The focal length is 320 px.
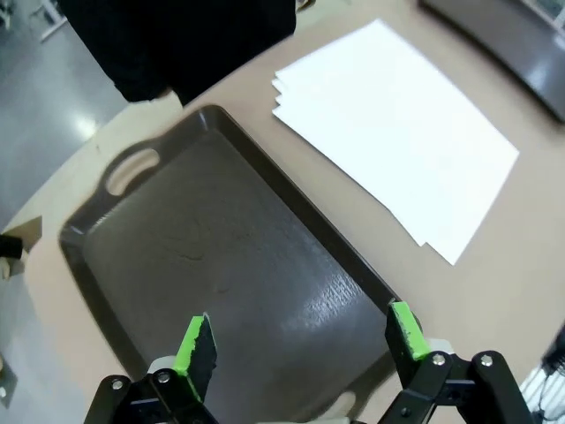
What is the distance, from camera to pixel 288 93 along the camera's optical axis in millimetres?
408

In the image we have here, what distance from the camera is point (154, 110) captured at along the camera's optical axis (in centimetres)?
151.2

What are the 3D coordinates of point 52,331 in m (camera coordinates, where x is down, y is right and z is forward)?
(0.155, -0.310, 0.333)

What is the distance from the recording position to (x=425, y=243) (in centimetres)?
34.5

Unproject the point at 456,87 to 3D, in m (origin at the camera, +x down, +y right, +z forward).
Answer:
(-0.195, 0.262, 0.404)

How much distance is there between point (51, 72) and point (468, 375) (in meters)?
2.381

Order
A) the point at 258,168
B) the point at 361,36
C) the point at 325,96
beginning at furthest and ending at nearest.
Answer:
the point at 361,36 → the point at 325,96 → the point at 258,168

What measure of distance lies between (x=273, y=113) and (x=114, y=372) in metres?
0.383

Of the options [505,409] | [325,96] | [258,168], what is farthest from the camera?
[325,96]

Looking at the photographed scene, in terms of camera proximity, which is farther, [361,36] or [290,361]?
[361,36]

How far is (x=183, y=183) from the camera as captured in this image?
1.234 feet

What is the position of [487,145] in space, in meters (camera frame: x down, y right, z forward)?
(-0.100, 0.287, 0.375)

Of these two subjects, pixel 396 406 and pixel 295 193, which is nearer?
pixel 396 406

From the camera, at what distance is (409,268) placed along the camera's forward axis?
1.111 feet

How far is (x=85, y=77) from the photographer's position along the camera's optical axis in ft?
5.011

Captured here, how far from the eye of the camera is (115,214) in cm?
37.1

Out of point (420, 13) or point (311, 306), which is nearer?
point (311, 306)

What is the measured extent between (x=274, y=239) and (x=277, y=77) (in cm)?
22.9

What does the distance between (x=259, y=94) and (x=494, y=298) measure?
0.403 m

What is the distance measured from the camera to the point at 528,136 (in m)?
0.377

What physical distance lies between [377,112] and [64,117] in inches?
69.35

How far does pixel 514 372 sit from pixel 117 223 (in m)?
0.539

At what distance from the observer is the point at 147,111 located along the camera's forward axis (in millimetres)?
1515
